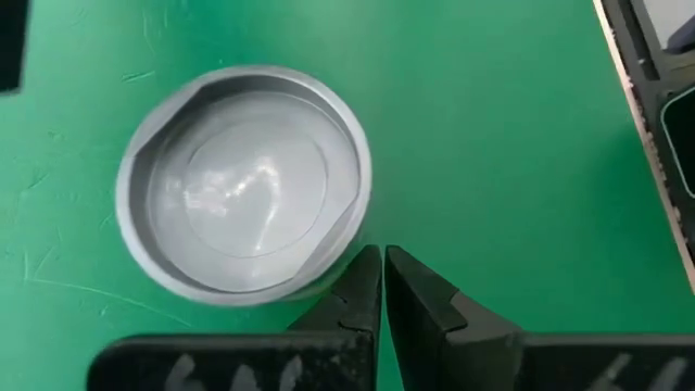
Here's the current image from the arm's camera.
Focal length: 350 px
Q: What distance is point 164,60 from the camera at in inches? Leave out the unit.
A: 6.3
Q: What distance is point 412,108 from the camera at in inches? Leave out the unit.
A: 6.0
Q: What distance is point 657,164 from the camera at in inches? Leave out the unit.
A: 5.7
